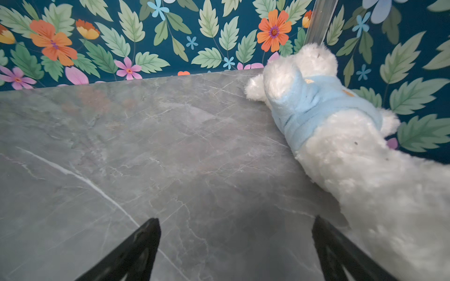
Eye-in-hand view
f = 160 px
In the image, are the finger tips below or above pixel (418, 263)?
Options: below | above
above
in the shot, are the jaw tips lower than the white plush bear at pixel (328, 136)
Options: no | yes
yes
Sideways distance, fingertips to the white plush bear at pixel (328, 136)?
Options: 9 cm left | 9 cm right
9 cm right
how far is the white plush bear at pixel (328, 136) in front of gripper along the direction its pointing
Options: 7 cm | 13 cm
7 cm
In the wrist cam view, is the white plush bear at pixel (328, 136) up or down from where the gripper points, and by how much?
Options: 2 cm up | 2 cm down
2 cm up
